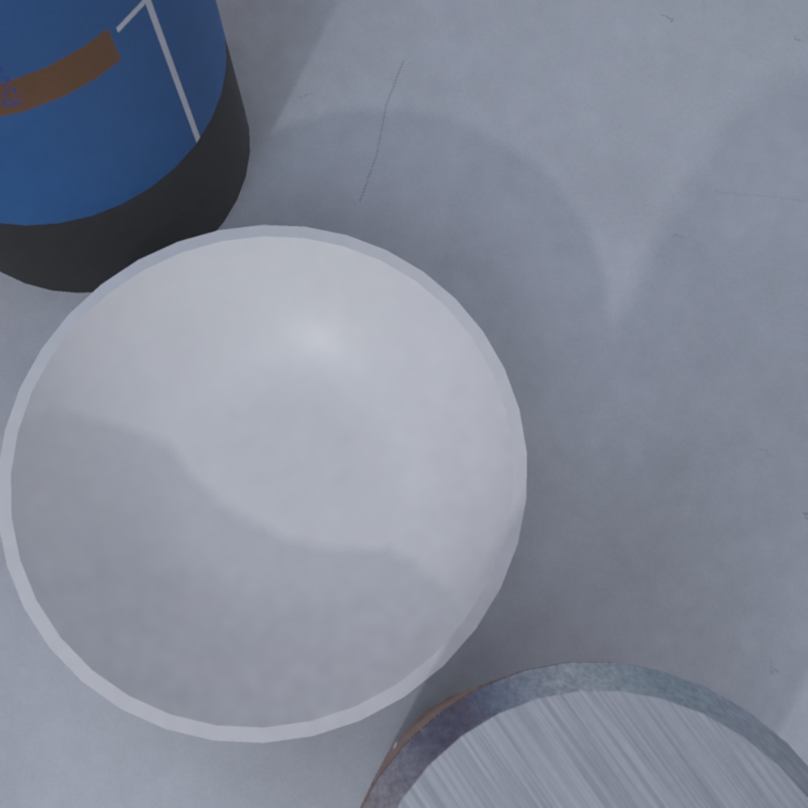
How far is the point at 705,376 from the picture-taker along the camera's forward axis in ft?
0.872

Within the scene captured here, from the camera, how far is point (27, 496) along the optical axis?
22.8 centimetres

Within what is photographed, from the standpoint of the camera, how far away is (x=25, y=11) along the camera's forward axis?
0.567 feet

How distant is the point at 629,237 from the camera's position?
0.278 m

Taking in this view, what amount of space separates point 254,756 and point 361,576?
49 millimetres

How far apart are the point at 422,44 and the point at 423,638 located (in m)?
0.174

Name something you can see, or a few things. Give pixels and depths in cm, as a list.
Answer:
- bowl (262, 483): 25.3 cm

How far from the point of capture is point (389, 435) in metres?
0.257

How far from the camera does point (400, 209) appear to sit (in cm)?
28.0

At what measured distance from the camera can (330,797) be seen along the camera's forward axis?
236mm

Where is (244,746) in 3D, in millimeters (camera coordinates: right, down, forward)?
(-38, 81, 239)

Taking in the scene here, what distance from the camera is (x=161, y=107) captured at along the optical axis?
219 mm

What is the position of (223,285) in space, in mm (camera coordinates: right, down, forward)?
(-45, -30, 251)

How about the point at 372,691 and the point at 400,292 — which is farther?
the point at 400,292

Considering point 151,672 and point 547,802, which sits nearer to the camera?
point 547,802

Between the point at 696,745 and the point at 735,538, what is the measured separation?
0.417ft

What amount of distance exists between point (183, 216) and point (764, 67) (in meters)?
0.173

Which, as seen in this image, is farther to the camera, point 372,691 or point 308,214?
point 308,214
